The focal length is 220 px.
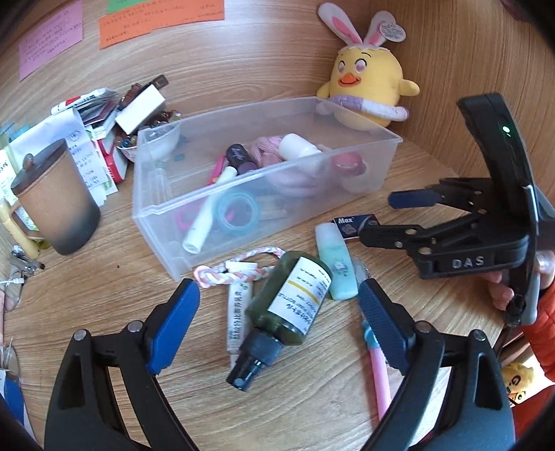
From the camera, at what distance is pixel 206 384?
0.372 feet

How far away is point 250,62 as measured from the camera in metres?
0.311

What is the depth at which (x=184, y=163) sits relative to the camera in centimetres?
26.2

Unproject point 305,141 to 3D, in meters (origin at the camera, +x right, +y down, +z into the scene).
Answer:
(0.028, -0.085, 0.209)

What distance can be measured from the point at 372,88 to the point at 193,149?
0.294m

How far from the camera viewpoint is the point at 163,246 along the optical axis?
0.138 m

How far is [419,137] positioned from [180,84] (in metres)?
0.457

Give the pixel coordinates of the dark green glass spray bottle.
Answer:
[289,306]

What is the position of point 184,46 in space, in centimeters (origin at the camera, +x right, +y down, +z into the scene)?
(-15.0, -28.6, 24.1)

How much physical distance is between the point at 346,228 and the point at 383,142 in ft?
0.308

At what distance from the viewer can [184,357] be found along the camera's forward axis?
12.5 cm

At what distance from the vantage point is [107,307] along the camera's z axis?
0.467 ft

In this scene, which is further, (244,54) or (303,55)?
(303,55)

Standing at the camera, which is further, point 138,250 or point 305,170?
point 138,250

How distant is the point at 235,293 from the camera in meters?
0.150

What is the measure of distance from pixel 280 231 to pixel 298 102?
20.0cm

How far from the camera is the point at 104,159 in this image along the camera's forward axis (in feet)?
0.708

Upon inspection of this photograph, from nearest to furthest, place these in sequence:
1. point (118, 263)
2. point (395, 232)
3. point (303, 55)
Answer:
point (395, 232) < point (118, 263) < point (303, 55)
